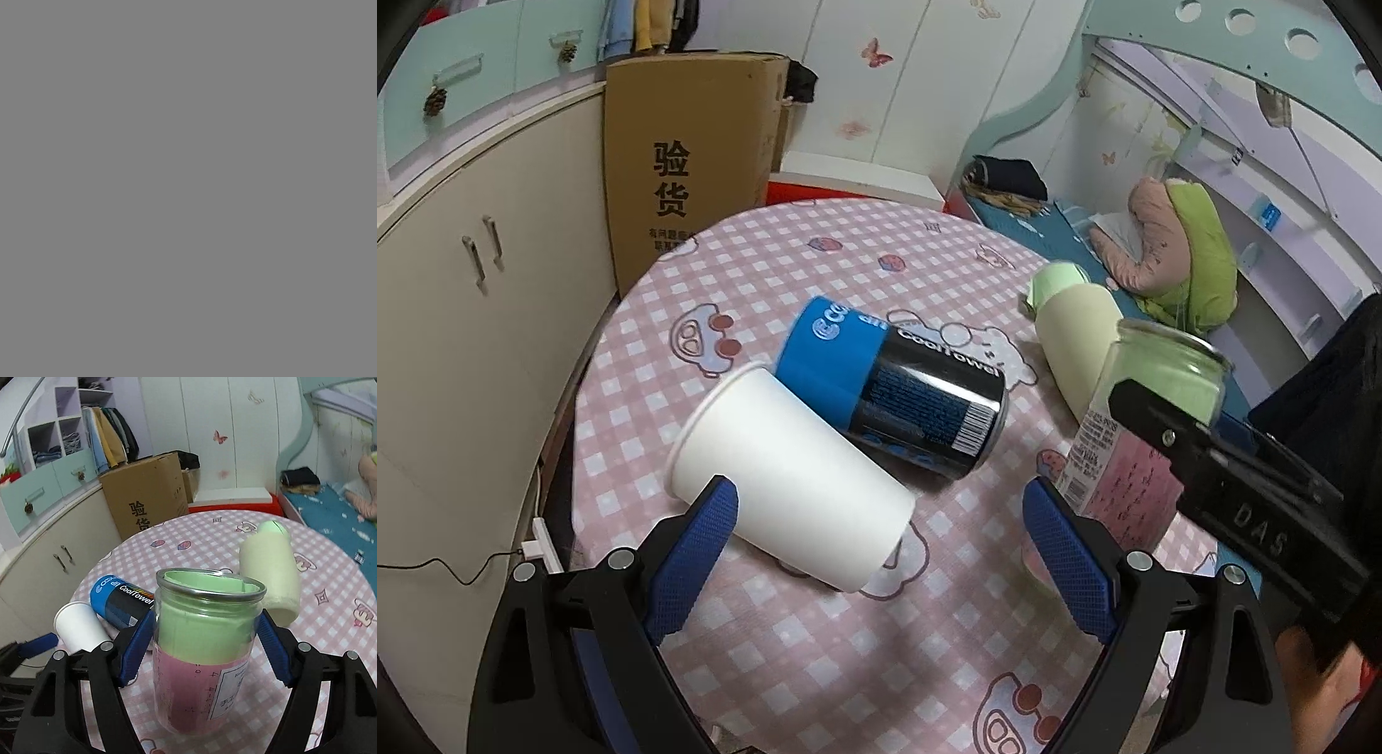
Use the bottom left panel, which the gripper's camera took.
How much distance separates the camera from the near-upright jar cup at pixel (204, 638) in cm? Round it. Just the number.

8

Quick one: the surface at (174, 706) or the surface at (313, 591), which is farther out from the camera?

surface at (313, 591)

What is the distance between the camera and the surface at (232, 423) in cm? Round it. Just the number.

112

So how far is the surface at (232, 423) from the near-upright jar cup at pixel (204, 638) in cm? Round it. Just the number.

165

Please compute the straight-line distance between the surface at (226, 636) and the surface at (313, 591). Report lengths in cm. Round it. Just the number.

21

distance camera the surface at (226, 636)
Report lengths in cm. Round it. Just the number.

8

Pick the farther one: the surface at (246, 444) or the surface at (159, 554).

surface at (246, 444)

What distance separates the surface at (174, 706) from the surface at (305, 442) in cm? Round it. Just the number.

181

